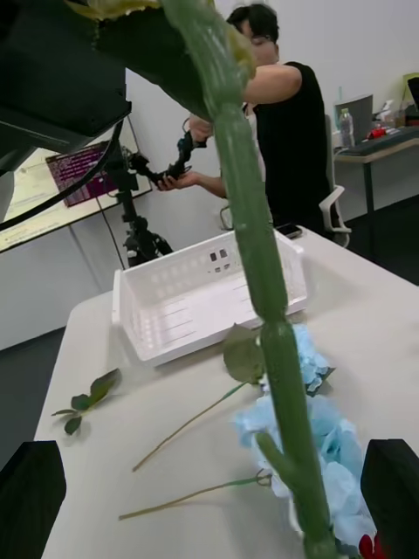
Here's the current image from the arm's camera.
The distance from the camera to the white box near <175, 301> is 0.82 metres.
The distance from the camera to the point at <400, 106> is 2.26 metres.
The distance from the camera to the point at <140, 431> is 0.52 metres.
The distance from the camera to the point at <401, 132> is 1.75 metres.
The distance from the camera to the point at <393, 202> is 2.64 metres.
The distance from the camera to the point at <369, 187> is 1.70 metres.
